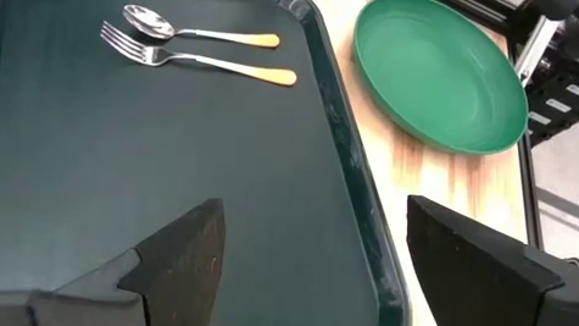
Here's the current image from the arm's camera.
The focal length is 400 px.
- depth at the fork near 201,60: 41 centimeters
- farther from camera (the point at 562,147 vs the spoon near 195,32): the point at 562,147
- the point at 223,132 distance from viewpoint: 39 centimeters
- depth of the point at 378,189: 43 centimeters
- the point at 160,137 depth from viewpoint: 36 centimeters
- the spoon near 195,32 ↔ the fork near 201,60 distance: 4 centimeters
